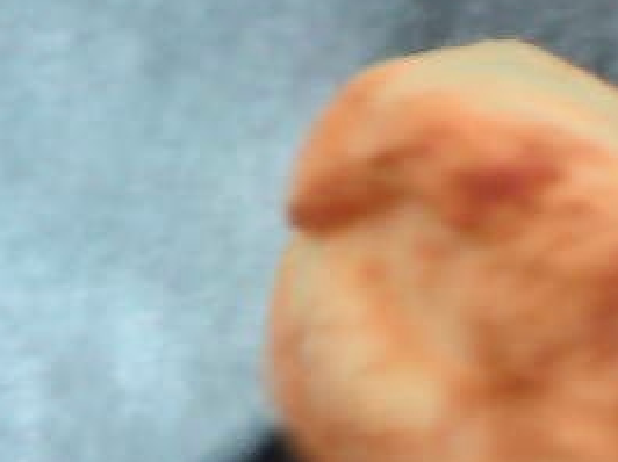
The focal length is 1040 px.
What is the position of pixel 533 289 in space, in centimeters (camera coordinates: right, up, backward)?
(1.9, -0.5, -8.8)

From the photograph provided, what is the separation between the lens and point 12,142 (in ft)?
0.468

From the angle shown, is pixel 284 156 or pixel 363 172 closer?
pixel 363 172

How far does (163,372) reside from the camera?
0.494ft

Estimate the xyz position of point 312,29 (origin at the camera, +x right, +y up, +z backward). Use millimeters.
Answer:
(0, 24, -124)

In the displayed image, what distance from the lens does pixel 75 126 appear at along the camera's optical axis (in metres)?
0.139

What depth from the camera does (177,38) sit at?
0.130 m

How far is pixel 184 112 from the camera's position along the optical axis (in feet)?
0.439

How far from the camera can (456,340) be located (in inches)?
3.51

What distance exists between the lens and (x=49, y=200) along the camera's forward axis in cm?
14.5

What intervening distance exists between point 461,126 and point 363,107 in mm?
11

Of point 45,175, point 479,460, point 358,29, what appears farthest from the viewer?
point 45,175

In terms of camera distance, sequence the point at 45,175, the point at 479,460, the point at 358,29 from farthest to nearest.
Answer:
1. the point at 45,175
2. the point at 358,29
3. the point at 479,460

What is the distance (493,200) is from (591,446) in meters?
0.022

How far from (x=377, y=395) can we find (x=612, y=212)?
0.025 metres

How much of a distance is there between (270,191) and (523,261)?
0.052 m

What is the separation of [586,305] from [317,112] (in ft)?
0.169

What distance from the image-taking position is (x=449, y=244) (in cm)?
9.1

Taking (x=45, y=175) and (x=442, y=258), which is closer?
(x=442, y=258)

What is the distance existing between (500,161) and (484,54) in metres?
0.022

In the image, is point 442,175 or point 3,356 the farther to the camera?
point 3,356

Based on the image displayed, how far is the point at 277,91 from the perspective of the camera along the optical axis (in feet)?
0.423

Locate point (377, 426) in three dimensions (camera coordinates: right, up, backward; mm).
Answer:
(6, -16, -89)
